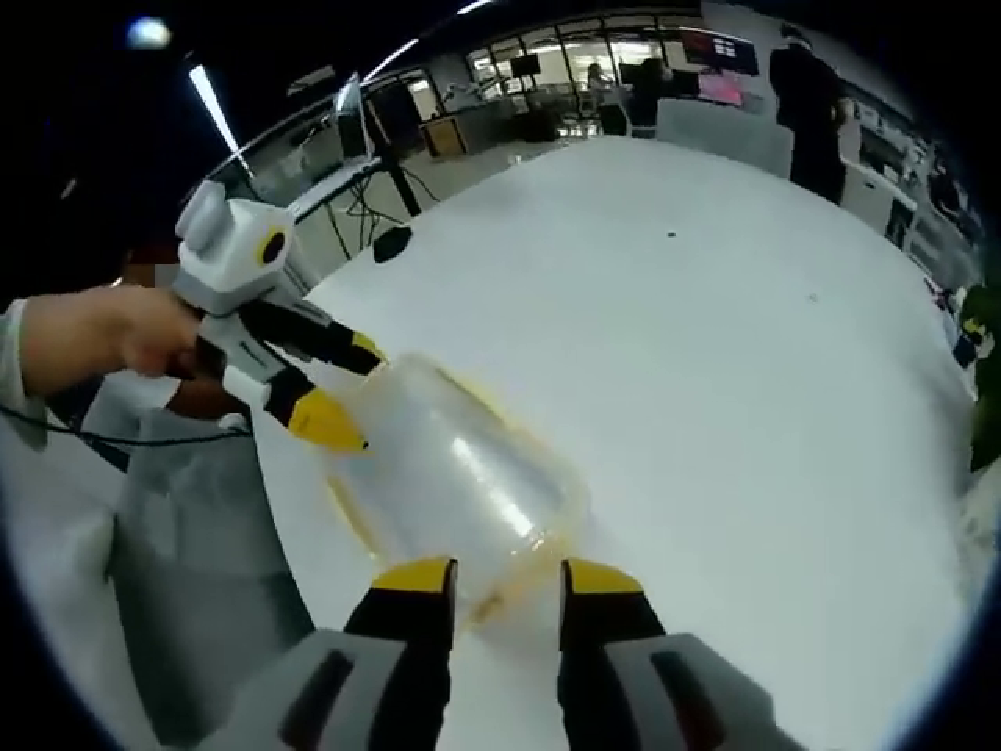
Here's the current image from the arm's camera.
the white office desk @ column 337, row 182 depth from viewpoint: 59.4 centimeters.
